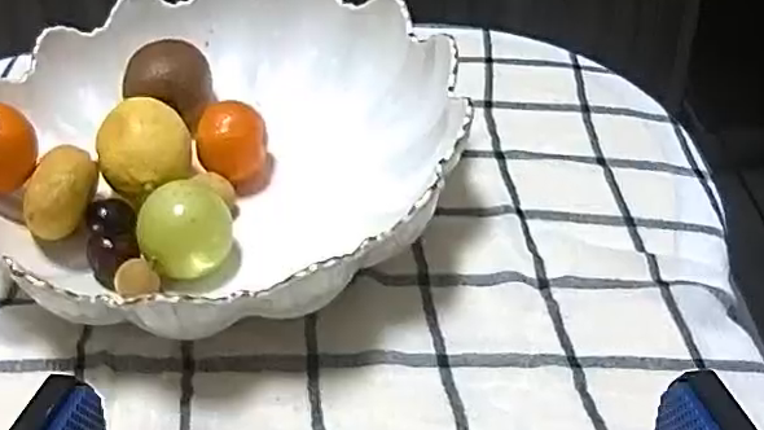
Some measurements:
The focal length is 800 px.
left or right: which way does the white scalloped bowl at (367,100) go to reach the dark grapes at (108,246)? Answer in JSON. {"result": "left"}
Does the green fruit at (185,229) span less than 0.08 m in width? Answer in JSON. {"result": true}
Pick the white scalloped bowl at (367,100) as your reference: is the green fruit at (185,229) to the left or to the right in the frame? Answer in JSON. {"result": "left"}
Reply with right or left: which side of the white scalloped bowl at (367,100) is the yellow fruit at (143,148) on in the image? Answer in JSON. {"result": "left"}
